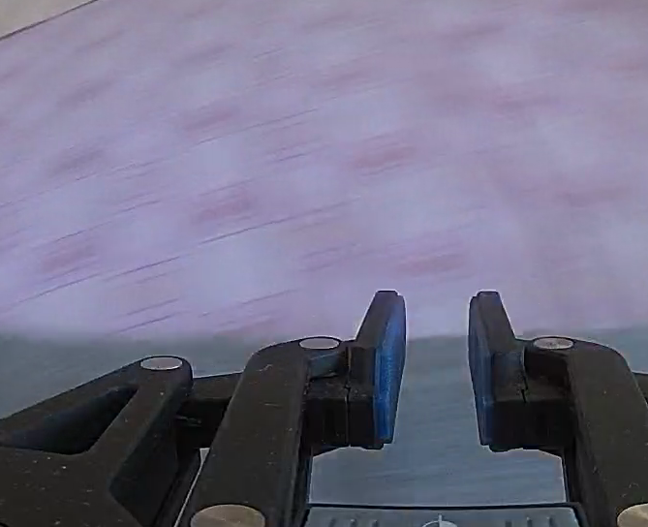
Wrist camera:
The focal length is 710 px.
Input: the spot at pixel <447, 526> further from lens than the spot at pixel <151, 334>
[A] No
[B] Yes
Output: [A]
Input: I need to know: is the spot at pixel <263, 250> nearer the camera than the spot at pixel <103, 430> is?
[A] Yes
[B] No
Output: [B]
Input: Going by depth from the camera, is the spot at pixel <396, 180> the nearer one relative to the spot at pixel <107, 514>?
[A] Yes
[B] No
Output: [B]
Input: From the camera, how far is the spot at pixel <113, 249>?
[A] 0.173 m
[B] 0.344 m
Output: [B]
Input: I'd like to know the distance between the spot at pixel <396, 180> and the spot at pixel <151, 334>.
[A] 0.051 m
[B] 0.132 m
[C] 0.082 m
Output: [B]
